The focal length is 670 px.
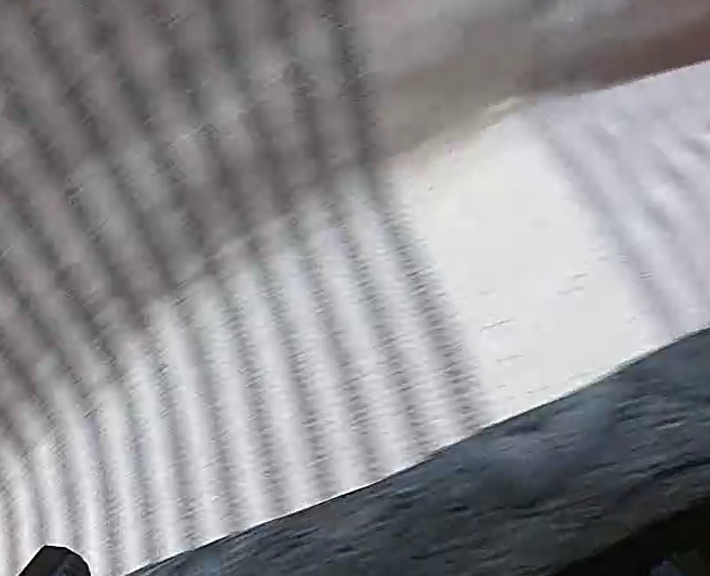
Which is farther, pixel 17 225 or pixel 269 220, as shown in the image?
pixel 269 220

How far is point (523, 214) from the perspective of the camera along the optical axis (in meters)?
0.205

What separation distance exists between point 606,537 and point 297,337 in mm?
106

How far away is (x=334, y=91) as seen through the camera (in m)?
0.184

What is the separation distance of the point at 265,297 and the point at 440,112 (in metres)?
0.080

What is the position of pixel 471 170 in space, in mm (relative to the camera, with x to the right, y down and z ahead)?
(38, -39, 217)

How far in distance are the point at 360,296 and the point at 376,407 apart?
36 millimetres

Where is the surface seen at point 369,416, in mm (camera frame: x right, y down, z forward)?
(4, 36, 183)

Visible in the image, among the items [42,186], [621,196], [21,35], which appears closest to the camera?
[21,35]

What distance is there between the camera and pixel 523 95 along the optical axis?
8.26 inches

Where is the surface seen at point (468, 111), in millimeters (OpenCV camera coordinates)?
(36, -57, 208)

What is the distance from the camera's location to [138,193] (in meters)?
0.181

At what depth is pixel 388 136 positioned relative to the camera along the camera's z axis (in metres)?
0.203

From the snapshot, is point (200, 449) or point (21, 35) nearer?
point (21, 35)

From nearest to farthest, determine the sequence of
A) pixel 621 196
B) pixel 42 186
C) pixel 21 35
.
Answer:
pixel 21 35 < pixel 42 186 < pixel 621 196

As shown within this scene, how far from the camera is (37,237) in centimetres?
17.5

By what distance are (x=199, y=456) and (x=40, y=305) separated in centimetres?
6.6

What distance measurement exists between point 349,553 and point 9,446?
0.122 m

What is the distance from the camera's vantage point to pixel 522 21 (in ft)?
0.609

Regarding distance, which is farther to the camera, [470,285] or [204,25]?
[470,285]

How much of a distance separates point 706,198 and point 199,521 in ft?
0.607

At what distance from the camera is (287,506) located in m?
0.175

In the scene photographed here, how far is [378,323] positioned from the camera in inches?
7.77
